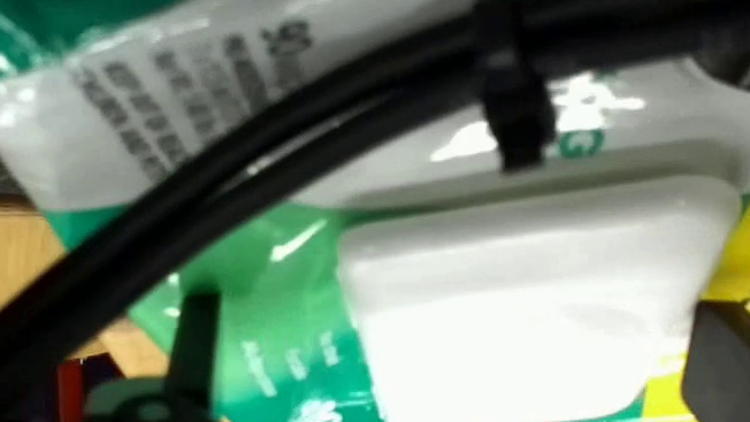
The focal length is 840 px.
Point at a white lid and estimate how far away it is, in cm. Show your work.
Location: (534, 302)
Edge pixels: (359, 338), (705, 286)
Apparent size = sqrt((705 - 359)^2 + (338 - 286)^2) = 350 px
Physical size ≈ 5.9 cm
Distance = focal length * physical size / apparent size = 840 * 5.9 / 350 = 14.2 cm
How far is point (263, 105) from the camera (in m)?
0.11
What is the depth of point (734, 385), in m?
0.14
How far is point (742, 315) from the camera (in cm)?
15.0
